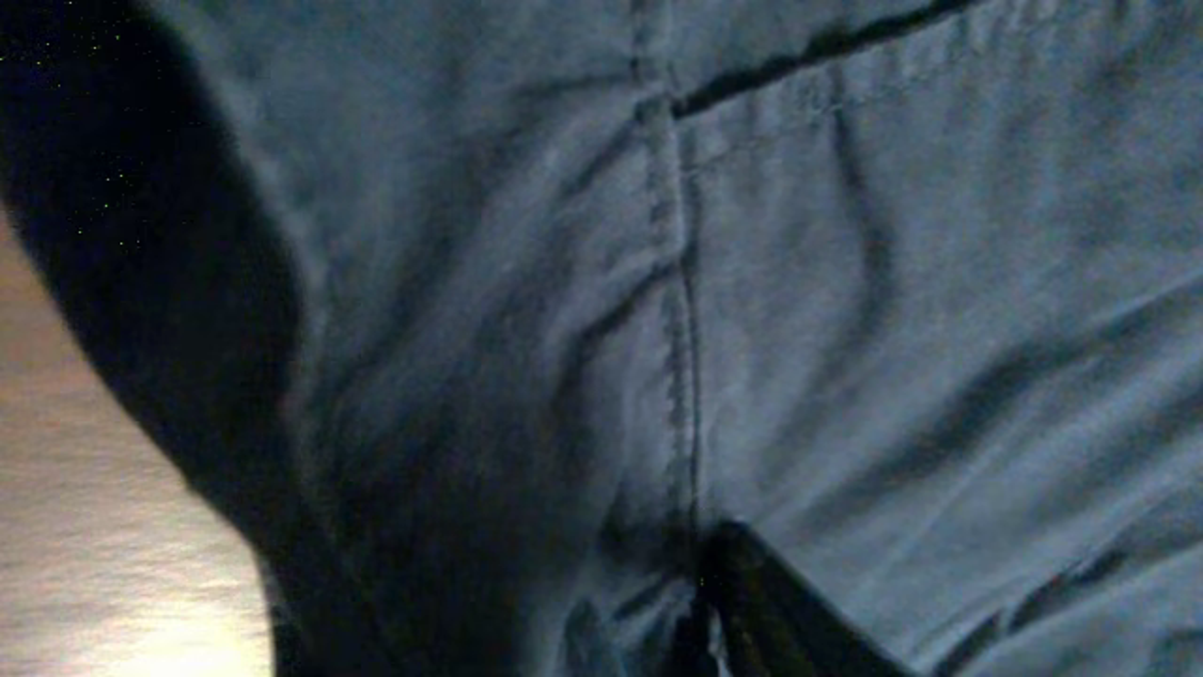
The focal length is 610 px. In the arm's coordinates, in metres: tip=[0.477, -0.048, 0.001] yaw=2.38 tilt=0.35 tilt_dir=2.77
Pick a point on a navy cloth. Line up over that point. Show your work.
Navy cloth: at (549, 283)
Going straight down, the gripper lands at: (584, 526)
Offset right in the picture ~ -0.004 m
Offset up in the picture ~ 0.040 m
Picture right, in the arm's axes = (cos(yaw), sin(yaw)) = (cos(2.38), sin(2.38)) = (-0.724, 0.690)
Picture up, in the arm's axes = (-sin(yaw), cos(yaw)) = (-0.690, -0.724)
Move = offset right * picture right + offset up * picture up = -0.004 * (-0.724, 0.690) + 0.040 * (-0.690, -0.724) = (-0.025, -0.032) m
Target = tip + move = (0.477, -0.048) + (-0.025, -0.032) = (0.452, -0.080) m
Length of the move = sqrt((-0.025)**2 + (-0.032)**2) = 0.041 m
Lined up to begin with (within 0.02 m)? 0.041 >= 0.02, so no
